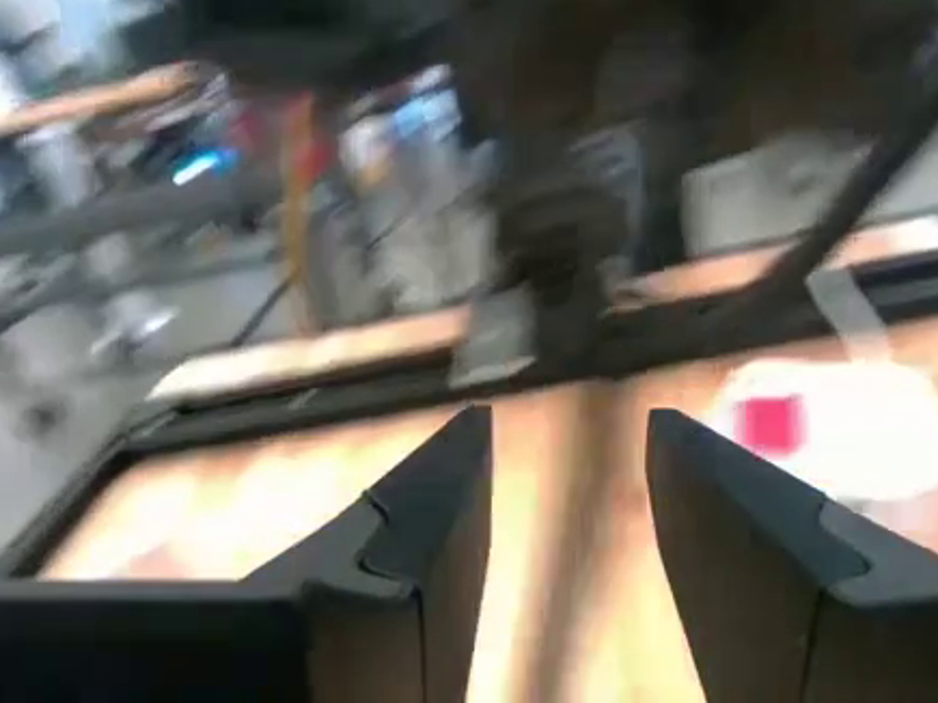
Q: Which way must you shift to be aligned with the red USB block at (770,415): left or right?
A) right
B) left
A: A
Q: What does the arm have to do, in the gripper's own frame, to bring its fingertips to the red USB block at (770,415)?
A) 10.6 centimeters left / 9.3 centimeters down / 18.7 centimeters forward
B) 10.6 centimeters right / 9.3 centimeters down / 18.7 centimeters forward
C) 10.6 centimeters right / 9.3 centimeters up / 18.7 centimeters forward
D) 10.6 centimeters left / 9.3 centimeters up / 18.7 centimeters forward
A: B
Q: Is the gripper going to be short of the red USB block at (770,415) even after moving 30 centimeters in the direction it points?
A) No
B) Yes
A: A
